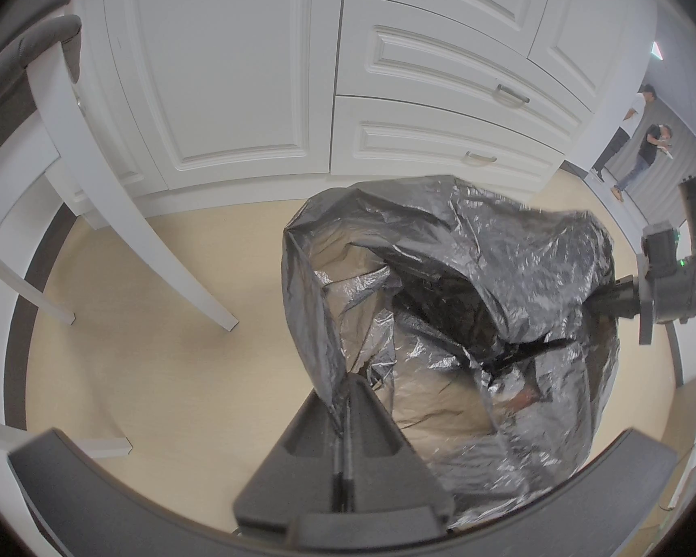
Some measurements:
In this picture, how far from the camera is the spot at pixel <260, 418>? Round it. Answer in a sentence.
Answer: I'd say 11 inches.
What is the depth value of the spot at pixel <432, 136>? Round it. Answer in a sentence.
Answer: The spot at pixel <432, 136> sits about 16 inches away.
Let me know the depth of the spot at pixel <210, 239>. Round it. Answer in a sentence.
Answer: The camera is 17 inches from the spot at pixel <210, 239>.
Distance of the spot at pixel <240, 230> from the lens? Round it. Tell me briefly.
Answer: 18 inches.
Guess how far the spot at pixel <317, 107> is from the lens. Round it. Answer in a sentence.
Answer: It's roughly 12 inches from the lens.
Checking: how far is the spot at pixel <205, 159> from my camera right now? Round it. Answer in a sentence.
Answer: That's 14 inches.
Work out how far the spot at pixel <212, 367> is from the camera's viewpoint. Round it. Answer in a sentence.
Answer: It's roughly 12 inches from the lens.
